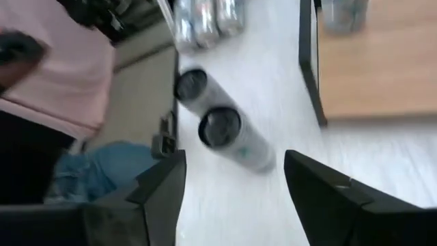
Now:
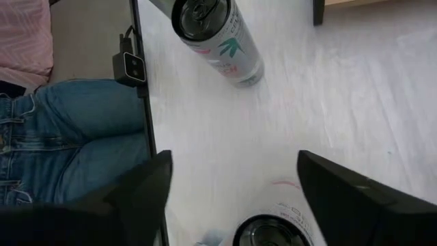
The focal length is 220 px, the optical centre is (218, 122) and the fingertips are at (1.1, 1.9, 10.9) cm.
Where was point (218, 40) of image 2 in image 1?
[232, 147]
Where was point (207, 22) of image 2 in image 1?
[225, 134]
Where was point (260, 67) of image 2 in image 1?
[271, 157]
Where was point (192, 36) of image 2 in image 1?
[214, 143]
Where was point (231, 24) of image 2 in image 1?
[242, 136]
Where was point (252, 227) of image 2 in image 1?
out of view
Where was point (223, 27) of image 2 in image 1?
[236, 139]
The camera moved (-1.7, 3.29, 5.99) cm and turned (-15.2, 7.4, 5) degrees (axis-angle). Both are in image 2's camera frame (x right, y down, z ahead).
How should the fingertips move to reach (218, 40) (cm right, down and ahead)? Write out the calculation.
Match in image 1: (232, 147)
Lens distortion: small
Corrected for the turn = (232, 147) rotated by (15.2, -7.4, -5) degrees = (203, 88)
Parallax in y = 88 − 40 = 48 px
Pixels from centre = 88 − 122 = -34 px
Depth = (focal length × move down − pixels from centre × move ahead) ÷ parallax = (220 × 3.29 − (-34) × 5.99) ÷ 48 = (723.8 − (-203.66)) ÷ 48 = 927.46 ÷ 48 = 19.3 cm
Right of the camera = (x − centre x) × depth ÷ focal length = (218 − 218) × 19.3 ÷ 220 = 0.0 cm
Down from the camera = (y − centre y) × depth ÷ focal length = (40 − 122) × 19.3 ÷ 220 = -7.2 cm
From the fingertips = (right, down, depth) − fingertips = (0.0, -7.2, 19.3) − (1.1, 1.9, 10.9) = (-1.1, -9.1, 8.4) cm
Between the fingers? no
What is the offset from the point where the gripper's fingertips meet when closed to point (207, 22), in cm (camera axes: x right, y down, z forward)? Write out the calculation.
Match in image 1: (225, 134)
Lens distortion: small
Corrected for the turn = (225, 134) rotated by (15.2, -7.4, -5) degrees = (195, 75)
Parallax in y = 75 − 22 = 53 px
Pixels from centre = 75 − 122 = -47 px
Depth = (focal length × move down − pixels from centre × move ahead) ÷ parallax = (220 × 3.29 − (-47) × 5.99) ÷ 53 = (723.8 − (-281.53)) ÷ 53 = 1005.33 ÷ 53 = 19.0 cm
Right of the camera = (x − centre x) × depth ÷ focal length = (207 − 218) × 19.0 ÷ 220 = -0.9 cm
Down from the camera = (y − centre y) × depth ÷ focal length = (22 − 122) × 19.0 ÷ 220 = -8.6 cm
From the fingertips = (right, down, depth) − fingertips = (-0.9, -8.6, 19.0) − (1.1, 1.9, 10.9) = (-2.0, -10.5, 8.1) cm
Between the fingers? no
